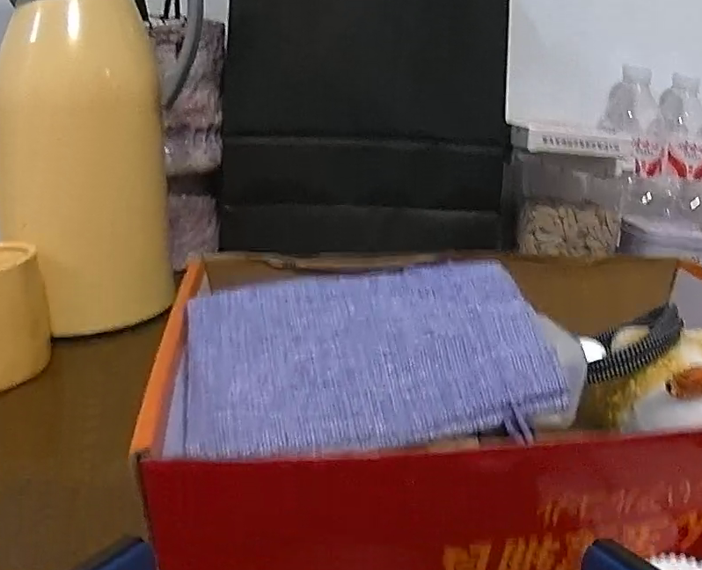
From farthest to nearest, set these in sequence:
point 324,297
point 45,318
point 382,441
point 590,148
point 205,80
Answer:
point 205,80
point 590,148
point 45,318
point 324,297
point 382,441

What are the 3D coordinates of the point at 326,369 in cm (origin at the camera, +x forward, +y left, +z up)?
(24.1, 0.9, -3.1)

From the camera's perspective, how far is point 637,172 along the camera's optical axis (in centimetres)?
63.9

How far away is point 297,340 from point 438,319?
5.7 cm

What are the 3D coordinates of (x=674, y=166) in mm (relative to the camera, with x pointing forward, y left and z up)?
(640, -345, 139)

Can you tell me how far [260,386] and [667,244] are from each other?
48.6 cm

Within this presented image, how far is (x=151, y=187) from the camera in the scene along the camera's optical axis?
1.551ft

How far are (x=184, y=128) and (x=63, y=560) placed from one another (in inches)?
16.95

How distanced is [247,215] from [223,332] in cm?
34.8

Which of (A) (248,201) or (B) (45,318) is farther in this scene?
(A) (248,201)

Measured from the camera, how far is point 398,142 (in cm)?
58.1

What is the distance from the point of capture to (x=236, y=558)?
0.585 ft

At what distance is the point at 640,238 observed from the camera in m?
0.59

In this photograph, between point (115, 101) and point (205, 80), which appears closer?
point (115, 101)

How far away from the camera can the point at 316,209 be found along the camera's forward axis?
59.6 centimetres

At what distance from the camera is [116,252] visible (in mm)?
451

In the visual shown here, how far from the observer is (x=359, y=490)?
17.5cm

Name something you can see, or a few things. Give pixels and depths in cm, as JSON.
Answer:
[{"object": "seed jar", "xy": [567, 204], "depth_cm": 58.6}, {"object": "purple knitted cloth", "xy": [361, 358], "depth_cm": 24.6}, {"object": "yellow plush toy", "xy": [686, 380], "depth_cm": 25.8}, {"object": "black paper bag", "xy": [369, 90], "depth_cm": 57.2}, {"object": "red cardboard box", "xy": [457, 503], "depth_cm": 18.1}, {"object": "yellow thermos jug", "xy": [75, 151], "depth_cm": 42.1}]
